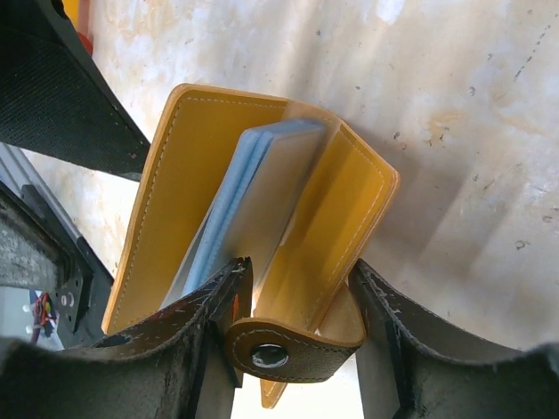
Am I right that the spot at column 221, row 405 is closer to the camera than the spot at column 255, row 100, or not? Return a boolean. True
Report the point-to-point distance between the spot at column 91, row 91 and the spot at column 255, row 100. 7.2 cm
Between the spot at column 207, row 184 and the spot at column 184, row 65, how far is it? 14.1 cm
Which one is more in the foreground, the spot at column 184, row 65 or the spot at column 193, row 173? The spot at column 193, row 173
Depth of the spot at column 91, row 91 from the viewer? 16.3 cm
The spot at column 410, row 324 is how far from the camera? 8.2 cm
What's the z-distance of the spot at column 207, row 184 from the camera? 14.4 cm
